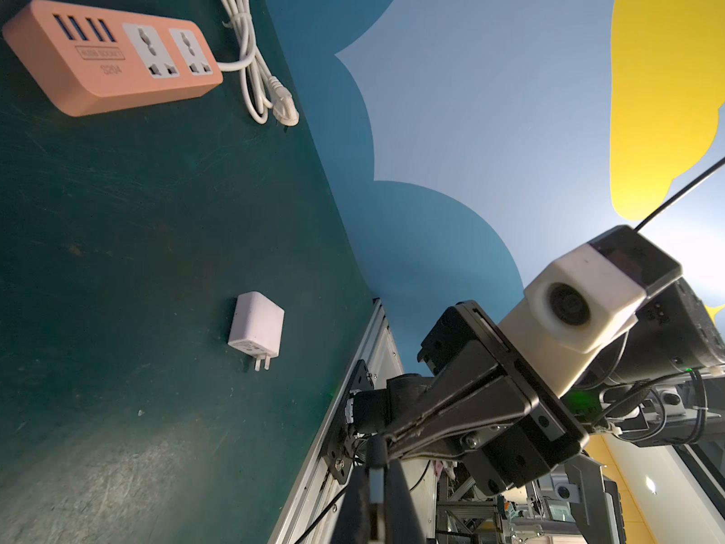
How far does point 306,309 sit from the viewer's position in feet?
1.41

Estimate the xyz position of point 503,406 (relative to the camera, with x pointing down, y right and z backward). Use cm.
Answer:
(6.7, 7.5, -15.5)

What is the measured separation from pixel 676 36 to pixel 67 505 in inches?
31.28

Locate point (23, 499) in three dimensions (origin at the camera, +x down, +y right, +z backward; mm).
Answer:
(108, -173, -154)

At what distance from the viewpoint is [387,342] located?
0.70m

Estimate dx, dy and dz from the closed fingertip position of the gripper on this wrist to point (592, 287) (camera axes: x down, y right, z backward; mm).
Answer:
(-51, 87, -24)

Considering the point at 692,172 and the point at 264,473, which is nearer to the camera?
the point at 264,473

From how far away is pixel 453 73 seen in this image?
1.682ft

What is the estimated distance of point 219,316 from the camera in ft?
0.96

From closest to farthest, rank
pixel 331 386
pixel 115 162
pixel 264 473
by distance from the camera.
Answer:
pixel 115 162 < pixel 264 473 < pixel 331 386

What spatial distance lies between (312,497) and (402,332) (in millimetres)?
419

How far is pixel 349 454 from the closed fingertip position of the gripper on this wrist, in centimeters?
37.7

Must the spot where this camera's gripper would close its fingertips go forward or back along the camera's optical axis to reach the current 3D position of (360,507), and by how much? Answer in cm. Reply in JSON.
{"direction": "back", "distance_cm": 2.1}

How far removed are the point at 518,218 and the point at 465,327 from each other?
18.18 inches

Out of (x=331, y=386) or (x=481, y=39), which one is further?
(x=481, y=39)

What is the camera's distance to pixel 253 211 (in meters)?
0.37

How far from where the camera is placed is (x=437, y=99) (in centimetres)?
53.0

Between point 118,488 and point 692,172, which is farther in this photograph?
point 692,172

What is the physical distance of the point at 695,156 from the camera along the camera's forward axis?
18.75 inches

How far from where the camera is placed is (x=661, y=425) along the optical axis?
0.41 metres

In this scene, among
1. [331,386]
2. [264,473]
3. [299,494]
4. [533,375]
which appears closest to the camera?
[533,375]

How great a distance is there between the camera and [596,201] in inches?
20.98

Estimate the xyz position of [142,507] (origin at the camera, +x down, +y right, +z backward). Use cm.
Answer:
(14.7, -14.6, -19.8)

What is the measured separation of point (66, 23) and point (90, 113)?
45 mm

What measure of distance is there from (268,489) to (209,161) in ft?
1.04

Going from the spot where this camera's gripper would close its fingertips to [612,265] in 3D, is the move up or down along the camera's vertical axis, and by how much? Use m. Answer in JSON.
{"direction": "up", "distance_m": 0.059}

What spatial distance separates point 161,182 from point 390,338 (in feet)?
1.82
